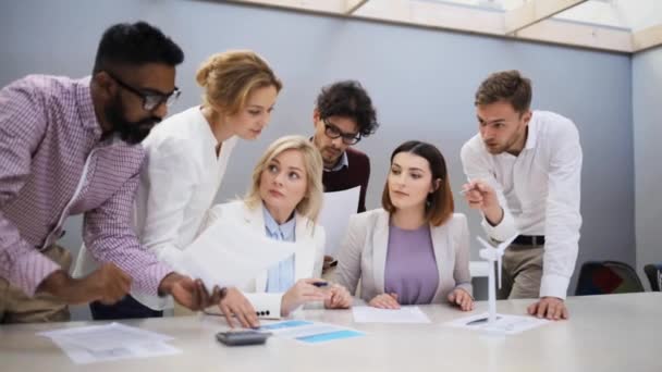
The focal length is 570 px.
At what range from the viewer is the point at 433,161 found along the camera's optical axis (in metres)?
2.43

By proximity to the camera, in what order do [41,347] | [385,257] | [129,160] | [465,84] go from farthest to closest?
[465,84]
[385,257]
[129,160]
[41,347]

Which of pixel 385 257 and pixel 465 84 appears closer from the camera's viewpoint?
pixel 385 257

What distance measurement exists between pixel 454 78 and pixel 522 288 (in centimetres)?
197

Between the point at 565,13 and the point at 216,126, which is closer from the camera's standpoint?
the point at 216,126

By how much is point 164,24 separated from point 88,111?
6.91ft

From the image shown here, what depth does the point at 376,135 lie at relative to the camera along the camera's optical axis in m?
3.89

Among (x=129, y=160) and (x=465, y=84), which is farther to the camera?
(x=465, y=84)

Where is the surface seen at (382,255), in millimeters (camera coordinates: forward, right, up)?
(2307, 211, -282)

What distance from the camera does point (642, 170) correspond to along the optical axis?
4539 mm

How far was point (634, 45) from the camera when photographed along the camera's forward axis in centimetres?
455

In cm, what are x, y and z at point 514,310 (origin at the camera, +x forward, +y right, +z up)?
(203, 66, -45)

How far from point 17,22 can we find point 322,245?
2.17m

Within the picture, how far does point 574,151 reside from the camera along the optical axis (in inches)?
95.6

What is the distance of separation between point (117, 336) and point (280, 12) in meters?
2.68

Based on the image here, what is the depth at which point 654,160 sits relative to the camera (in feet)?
14.5

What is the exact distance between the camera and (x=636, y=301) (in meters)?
2.26

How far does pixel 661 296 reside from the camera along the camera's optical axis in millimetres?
2420

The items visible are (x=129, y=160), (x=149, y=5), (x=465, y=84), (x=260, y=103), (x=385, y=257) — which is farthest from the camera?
(x=465, y=84)

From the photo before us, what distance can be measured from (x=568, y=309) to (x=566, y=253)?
0.71 feet

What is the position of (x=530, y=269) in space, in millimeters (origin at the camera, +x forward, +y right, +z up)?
(2584, 911, -380)

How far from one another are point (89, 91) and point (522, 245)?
2.00 m

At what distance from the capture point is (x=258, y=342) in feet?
4.54
